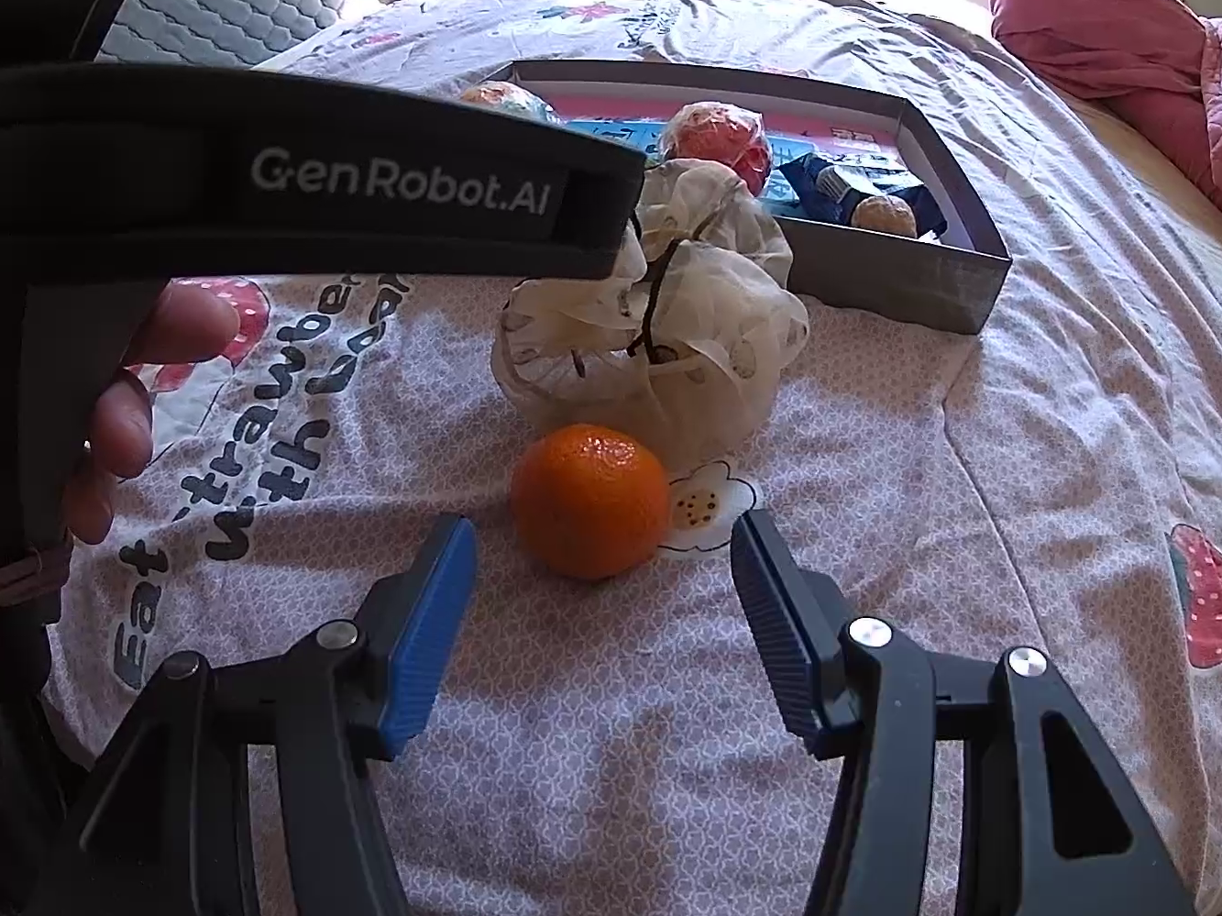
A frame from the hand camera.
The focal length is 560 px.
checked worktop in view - no
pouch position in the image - (660,324)
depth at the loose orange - 13.0 cm
